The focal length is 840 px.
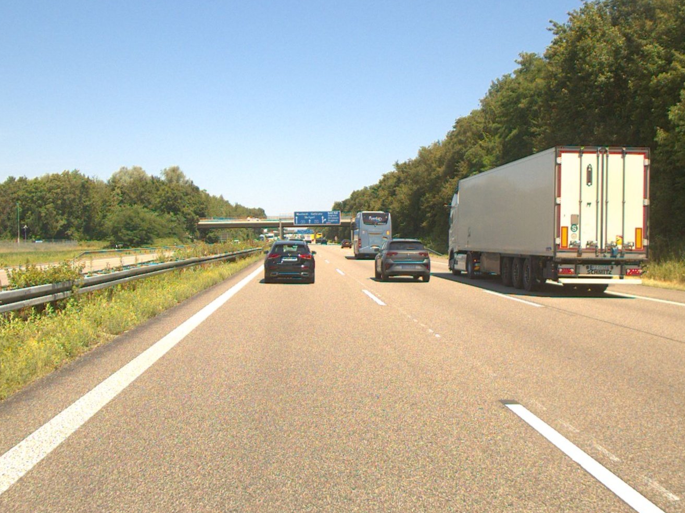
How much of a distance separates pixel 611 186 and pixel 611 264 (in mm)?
1973

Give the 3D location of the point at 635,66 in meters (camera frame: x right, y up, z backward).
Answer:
(15.69, 9.68, -45.24)

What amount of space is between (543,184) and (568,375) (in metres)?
15.3

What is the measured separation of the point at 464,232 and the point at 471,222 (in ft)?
4.16

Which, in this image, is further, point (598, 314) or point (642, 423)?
point (598, 314)

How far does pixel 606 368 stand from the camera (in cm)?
1024

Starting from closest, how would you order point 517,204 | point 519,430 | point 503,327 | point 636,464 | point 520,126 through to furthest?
point 636,464
point 519,430
point 503,327
point 517,204
point 520,126

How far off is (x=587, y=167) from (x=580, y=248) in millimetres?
2036

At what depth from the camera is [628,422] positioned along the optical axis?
723 centimetres

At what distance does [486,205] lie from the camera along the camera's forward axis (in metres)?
31.5

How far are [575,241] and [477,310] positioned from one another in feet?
16.8

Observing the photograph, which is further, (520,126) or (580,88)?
(520,126)

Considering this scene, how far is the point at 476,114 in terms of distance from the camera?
261ft

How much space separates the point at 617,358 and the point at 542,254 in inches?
541

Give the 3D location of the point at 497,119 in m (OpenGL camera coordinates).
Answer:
(14.72, 12.33, -79.74)

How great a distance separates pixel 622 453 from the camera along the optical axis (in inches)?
247

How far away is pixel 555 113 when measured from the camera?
5647 centimetres

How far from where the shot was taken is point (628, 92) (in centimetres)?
4744

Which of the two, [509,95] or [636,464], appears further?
[509,95]

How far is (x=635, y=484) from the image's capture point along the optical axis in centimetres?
544

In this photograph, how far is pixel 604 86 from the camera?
4679 cm

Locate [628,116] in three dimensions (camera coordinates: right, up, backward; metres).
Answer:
(15.56, 7.26, -46.00)

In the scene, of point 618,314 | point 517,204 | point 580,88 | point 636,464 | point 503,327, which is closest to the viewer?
point 636,464
